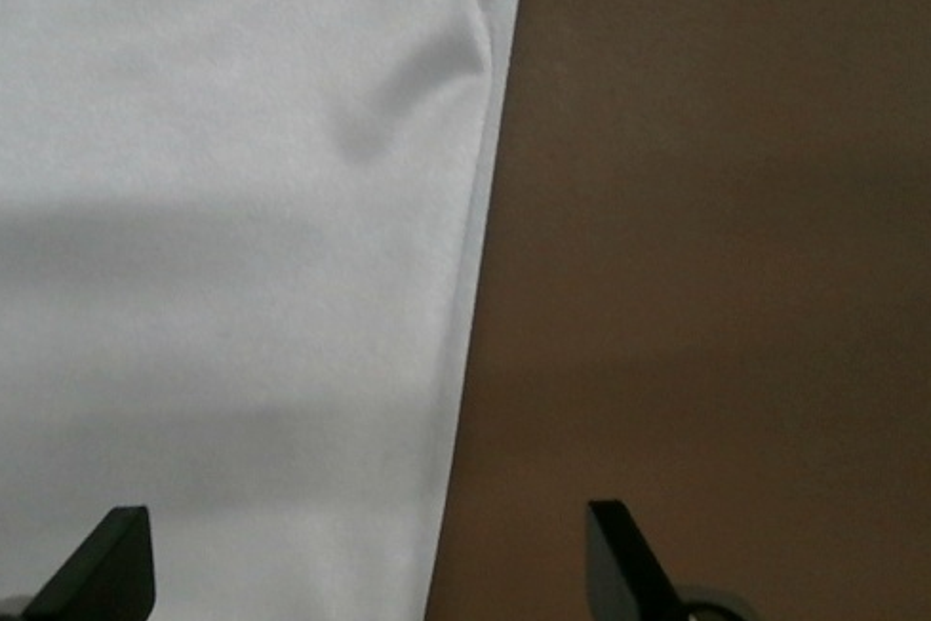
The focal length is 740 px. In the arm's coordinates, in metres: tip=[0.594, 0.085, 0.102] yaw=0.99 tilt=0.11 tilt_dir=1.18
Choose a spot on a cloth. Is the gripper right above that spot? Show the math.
Cloth: pixel (158, 48)
Spot straight below the gripper: (356, 389)
Error right in the image ≈ -0.062 m
Error up in the image ≈ 0.117 m
Image right, in the arm's axes = (cos(yaw), sin(yaw)) = (cos(0.99), sin(0.99)) = (0.549, 0.836)
Image up, in the arm's axes = (-sin(yaw), cos(yaw)) = (-0.836, 0.549)
Move = error right × image right + error up × image up = -0.062 × (0.549, 0.836) + 0.117 × (-0.836, 0.549) = (-0.132, 0.012) m
New position = tip + move = (0.594, 0.085) + (-0.132, 0.012) = (0.462, 0.097) m
Distance to move = √((-0.132)² + 0.012²) = 0.133 m
Lined up (within 0.02 m)? 0.133 ≥ 0.02, so no
